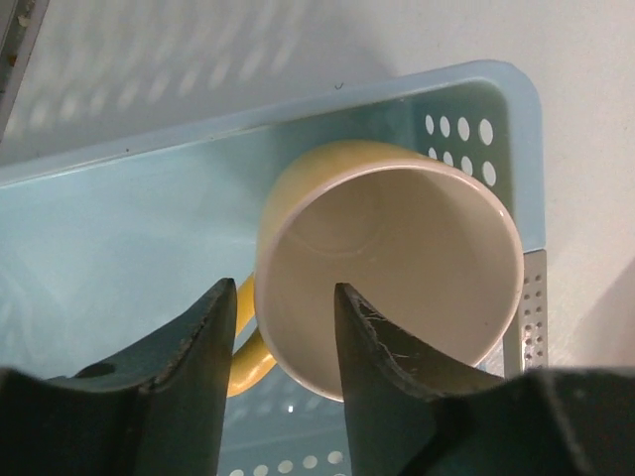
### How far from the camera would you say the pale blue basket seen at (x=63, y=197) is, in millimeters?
203 millimeters

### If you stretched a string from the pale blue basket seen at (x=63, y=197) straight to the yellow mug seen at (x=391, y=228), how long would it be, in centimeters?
16.1 centimeters

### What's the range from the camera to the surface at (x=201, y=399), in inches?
3.4 inches

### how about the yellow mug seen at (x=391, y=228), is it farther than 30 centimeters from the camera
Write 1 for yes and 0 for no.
0

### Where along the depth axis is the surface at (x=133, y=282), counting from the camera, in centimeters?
22.2 centimeters

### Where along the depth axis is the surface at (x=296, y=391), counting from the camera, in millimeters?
256 millimeters

